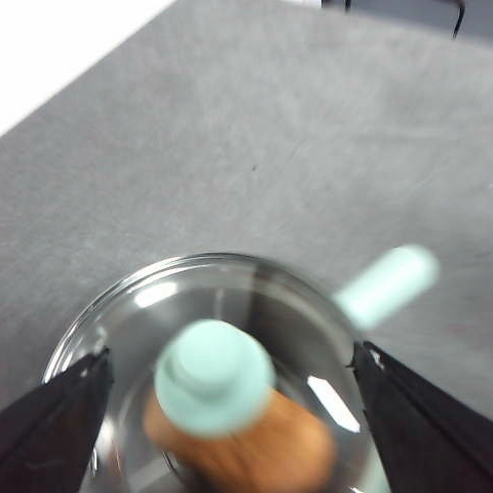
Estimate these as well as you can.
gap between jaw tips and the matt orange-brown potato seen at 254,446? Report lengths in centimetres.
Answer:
It's 10.4 centimetres.
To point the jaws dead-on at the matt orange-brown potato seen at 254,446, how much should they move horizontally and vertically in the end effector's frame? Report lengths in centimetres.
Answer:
Move 0.8 centimetres to the right and 8.5 centimetres down.
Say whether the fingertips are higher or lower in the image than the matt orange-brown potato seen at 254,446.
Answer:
In the image, the fingertips appear higher than the matt orange-brown potato seen at 254,446.
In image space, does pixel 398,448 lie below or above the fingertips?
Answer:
Pixel 398,448 appears below the fingertips in the picture.
